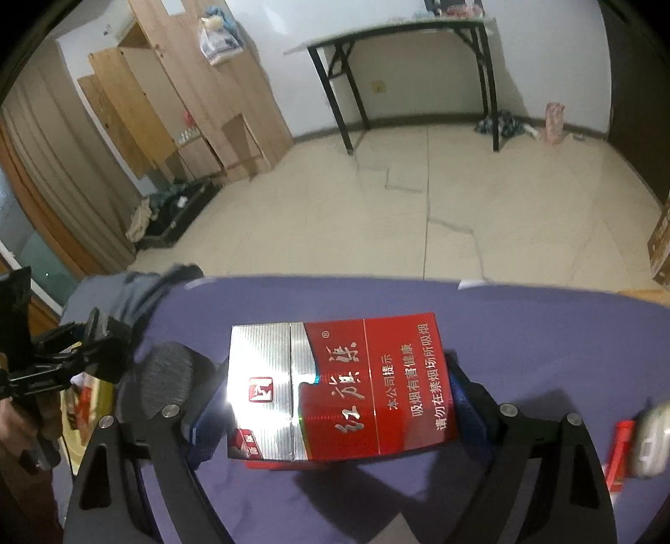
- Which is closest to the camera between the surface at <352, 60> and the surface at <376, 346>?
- The surface at <376, 346>
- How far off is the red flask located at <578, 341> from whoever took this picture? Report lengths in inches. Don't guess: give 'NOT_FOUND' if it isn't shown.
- NOT_FOUND
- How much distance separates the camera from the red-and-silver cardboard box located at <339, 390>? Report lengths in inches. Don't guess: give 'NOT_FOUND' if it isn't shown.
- 3.3 inches
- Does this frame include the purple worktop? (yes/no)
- Yes
